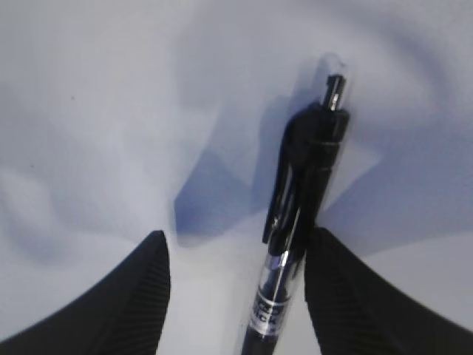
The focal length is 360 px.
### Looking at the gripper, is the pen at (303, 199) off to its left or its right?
Right

